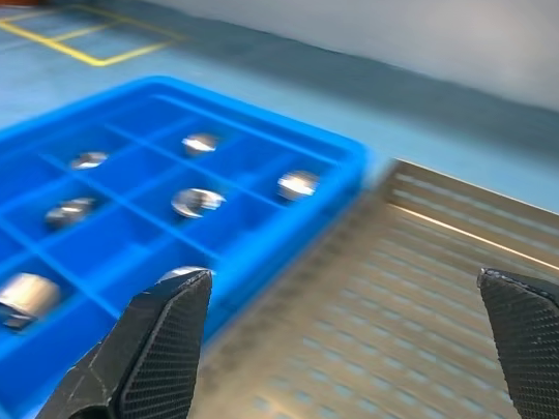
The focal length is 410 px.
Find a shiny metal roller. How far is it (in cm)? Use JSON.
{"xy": [28, 296], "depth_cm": 22.8}
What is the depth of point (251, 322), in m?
0.245
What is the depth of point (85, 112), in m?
0.340
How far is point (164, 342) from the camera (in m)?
0.072
